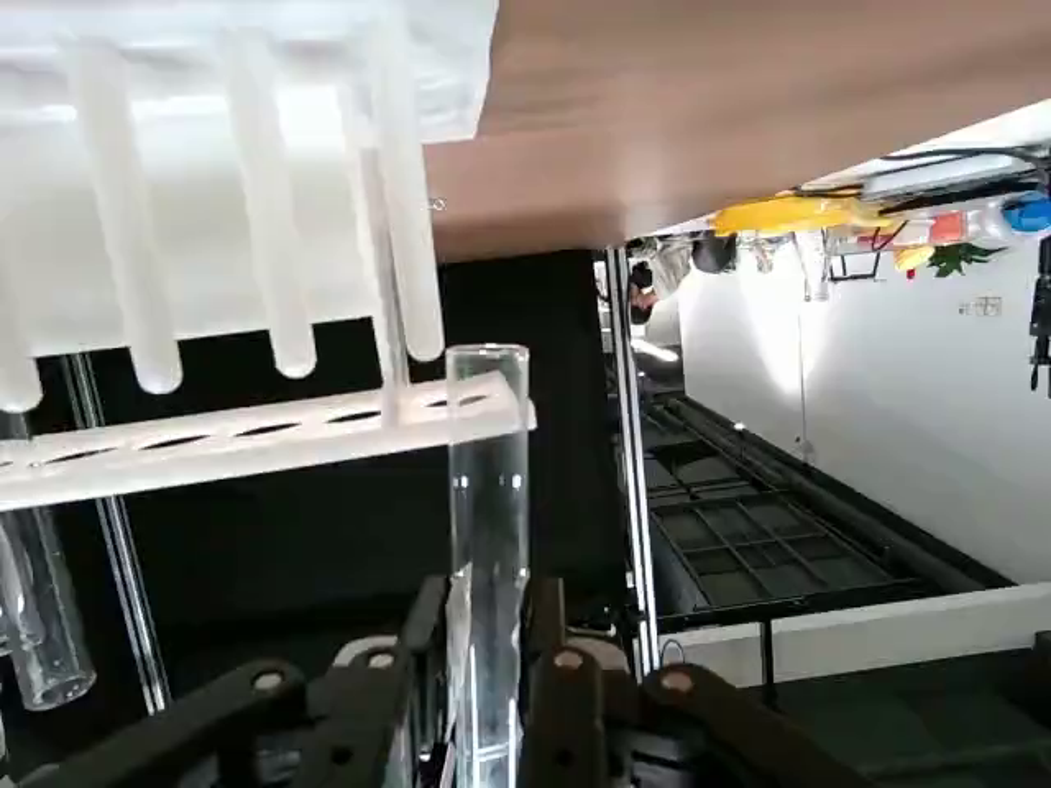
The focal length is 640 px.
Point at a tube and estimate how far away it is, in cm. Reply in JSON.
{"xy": [486, 468], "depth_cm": 13.7}
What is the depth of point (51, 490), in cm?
14.8
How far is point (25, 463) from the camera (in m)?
0.167
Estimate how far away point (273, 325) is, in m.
0.157
